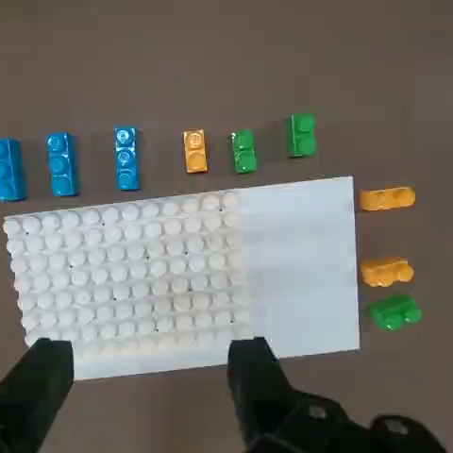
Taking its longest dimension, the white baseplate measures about 56.4 cm.
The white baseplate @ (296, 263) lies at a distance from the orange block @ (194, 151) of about 25.1 cm.
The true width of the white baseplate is 30.1 cm.
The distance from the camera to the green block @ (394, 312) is 58.9 cm.
